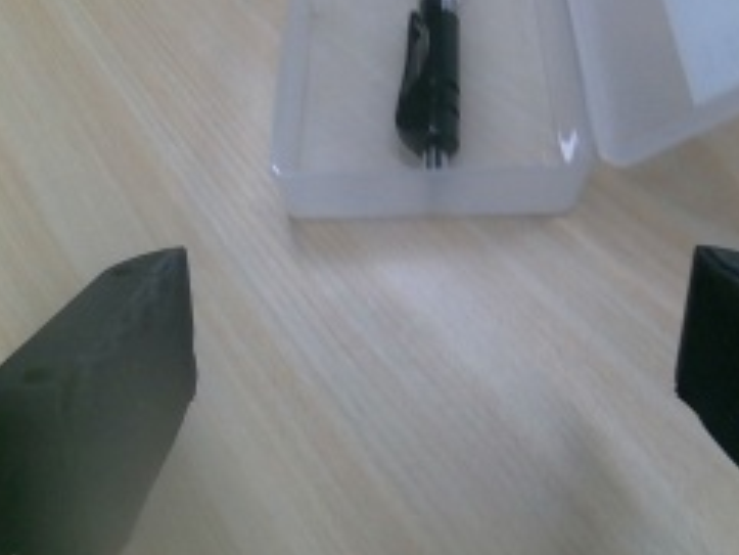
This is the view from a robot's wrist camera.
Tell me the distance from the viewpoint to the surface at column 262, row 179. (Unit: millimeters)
171
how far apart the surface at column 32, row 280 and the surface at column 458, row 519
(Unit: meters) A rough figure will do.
0.11
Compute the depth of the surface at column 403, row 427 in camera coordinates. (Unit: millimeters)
140
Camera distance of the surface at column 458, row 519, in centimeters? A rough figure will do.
13
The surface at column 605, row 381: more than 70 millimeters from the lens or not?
yes
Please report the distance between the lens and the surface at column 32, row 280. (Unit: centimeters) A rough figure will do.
16
